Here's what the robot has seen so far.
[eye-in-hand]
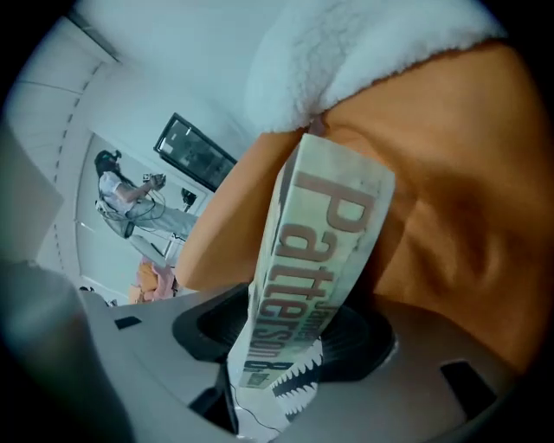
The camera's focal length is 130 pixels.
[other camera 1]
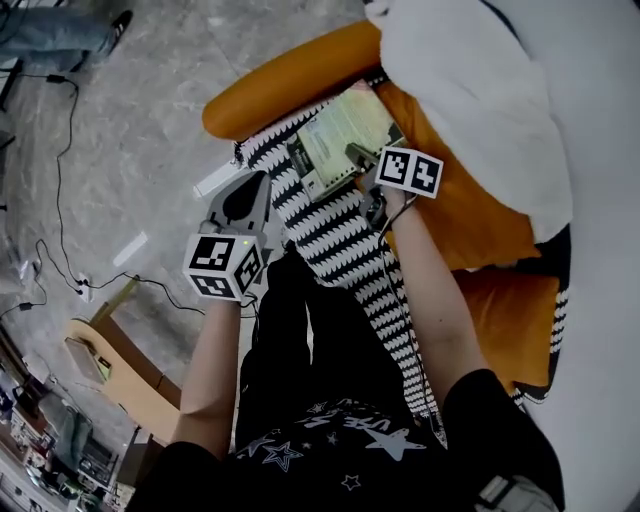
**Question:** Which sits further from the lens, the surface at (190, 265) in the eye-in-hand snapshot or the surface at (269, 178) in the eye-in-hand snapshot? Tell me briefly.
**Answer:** The surface at (190, 265) in the eye-in-hand snapshot.

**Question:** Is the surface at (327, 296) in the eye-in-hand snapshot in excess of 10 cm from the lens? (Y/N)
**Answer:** N.

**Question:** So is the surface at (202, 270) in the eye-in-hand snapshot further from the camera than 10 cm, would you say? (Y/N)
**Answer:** Y.

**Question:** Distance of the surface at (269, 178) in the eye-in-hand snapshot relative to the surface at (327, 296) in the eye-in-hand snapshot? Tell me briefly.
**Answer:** Looks like 18.5 cm.

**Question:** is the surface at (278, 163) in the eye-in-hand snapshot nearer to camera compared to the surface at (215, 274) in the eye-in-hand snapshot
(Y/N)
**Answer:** Y.

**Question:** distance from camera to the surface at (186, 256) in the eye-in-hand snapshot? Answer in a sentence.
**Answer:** It's roughly 24.6 cm from the lens.

